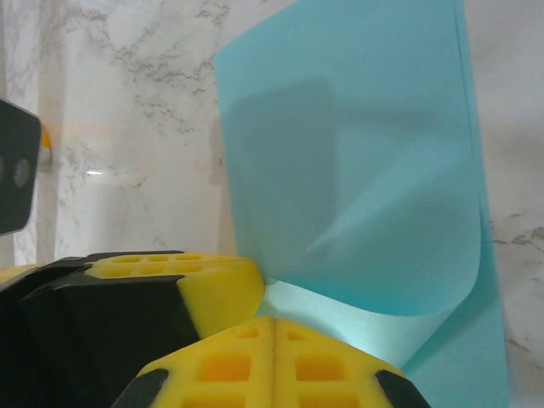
### What distance is the spot at (427, 347) from the camera at, in centimeters? Leave out the unit.
9.5

### Taking depth into account, what's the distance between the spot at (266, 31) and the spot at (195, 356), in centimeters? Leave out the unit.
12.0

### What's the camera depth reading for the spot at (439, 127), in centimeters? Leave out the unit.
9.0

### When you look at this photo, can you tell me which of the two, the spot at (67, 56) or the spot at (499, 104), is positioned farther away from the camera that took it?
spot at (67, 56)

### What's the distance from my viewpoint to the spot at (195, 356), in centimeters? Leave out the unit.
6.9

### What's the camera's distance to the spot at (259, 166), in centimeters? Leave out the unit.
13.9

### I'd like the distance from the camera to the spot at (266, 31). Measure in centimeters. Leave out the unit.
13.2

